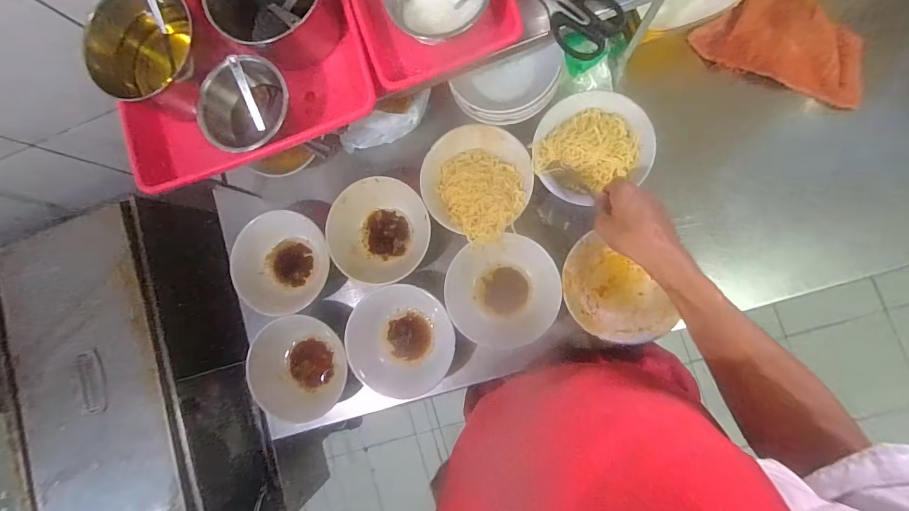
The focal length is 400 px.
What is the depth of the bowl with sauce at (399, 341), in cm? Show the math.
Opposite edges: (399, 283), (399, 400)
Real size ≈ 17.1 cm
Apparent size = 400 − 283 = 117 px
Depth = focal length × real size ÷ apparent size = 400 × 17.1 ÷ 117 = 58.5 cm
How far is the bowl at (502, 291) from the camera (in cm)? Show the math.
Opposite edges: (443, 291), (561, 291)
Real size ≈ 17.0 cm
Apparent size = 561 − 443 = 118 px
Depth = focal length × real size ÷ apparent size = 400 × 17.0 ÷ 118 = 57.6 cm
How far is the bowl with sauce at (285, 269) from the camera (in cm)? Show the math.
Opposite edges: (279, 209), (279, 316)
Real size ≈ 16.6 cm
Apparent size = 316 − 209 = 107 px
Depth = focal length × real size ÷ apparent size = 400 × 16.6 ÷ 107 = 62.1 cm
